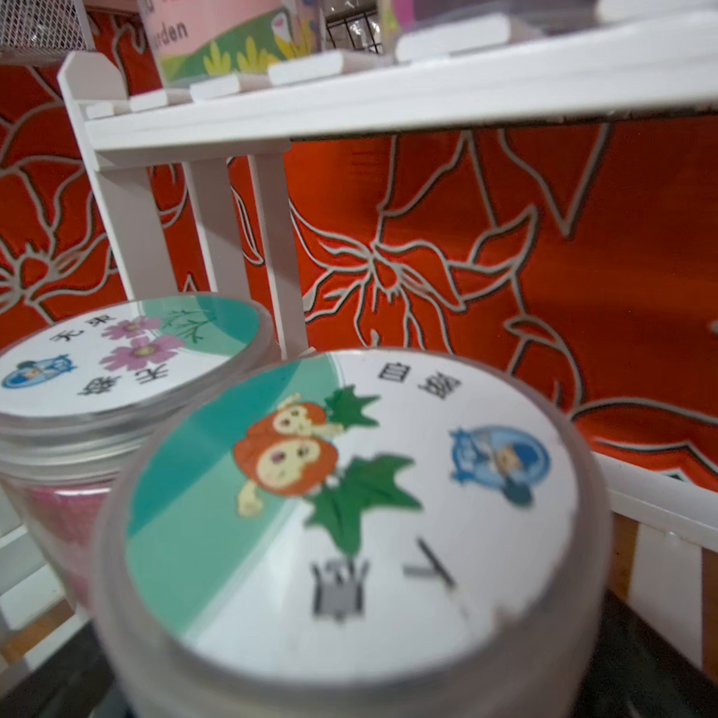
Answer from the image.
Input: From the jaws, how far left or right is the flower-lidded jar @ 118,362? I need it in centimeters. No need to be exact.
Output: left 7
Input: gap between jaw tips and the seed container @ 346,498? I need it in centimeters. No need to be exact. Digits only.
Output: 4
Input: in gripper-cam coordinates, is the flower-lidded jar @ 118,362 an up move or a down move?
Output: up
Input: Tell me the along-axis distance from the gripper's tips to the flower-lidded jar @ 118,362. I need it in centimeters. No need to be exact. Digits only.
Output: 4
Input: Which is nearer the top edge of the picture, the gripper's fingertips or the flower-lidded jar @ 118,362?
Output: the flower-lidded jar @ 118,362
